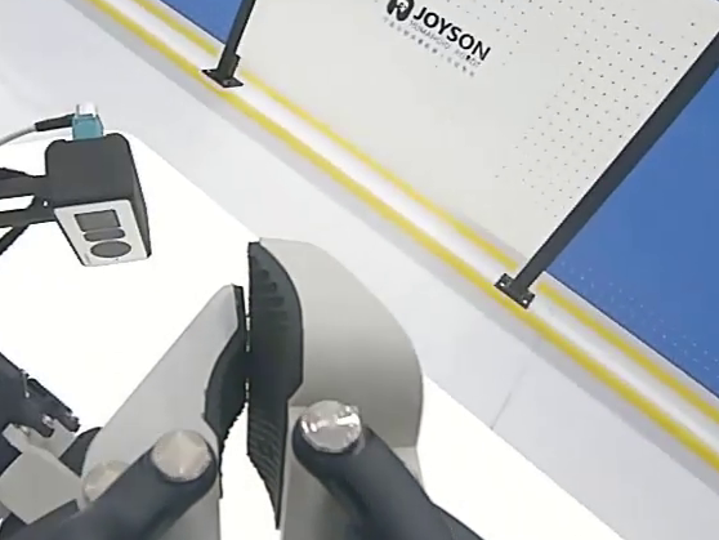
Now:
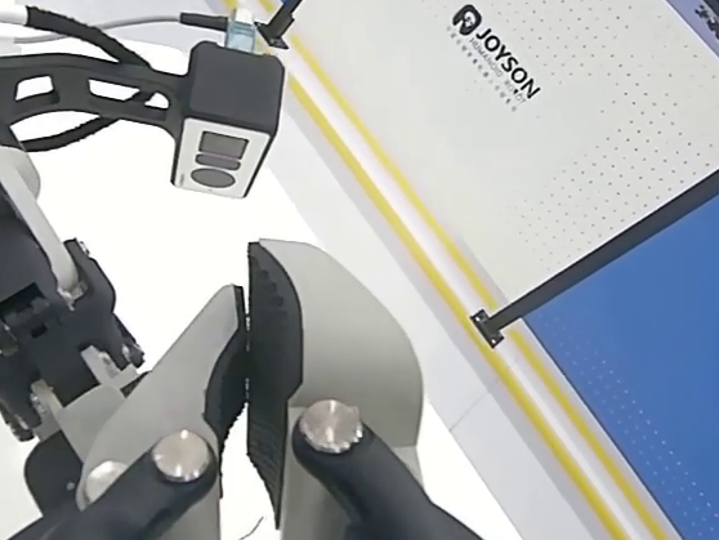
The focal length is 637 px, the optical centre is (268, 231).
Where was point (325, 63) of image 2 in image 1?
[282, 88]
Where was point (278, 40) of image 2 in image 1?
[231, 79]
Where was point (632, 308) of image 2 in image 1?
[651, 229]
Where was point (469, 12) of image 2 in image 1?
out of view
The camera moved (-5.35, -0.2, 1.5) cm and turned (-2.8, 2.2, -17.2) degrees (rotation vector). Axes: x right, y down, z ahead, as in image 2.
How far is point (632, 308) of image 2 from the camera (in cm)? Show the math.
Same point in image 1: (651, 229)
Lens distortion: too large to triangulate
Estimated depth ≈ 156.4 cm
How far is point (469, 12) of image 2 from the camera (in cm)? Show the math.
Same point in image 1: out of view, so can't triangulate
Estimated depth ≈ 160.6 cm
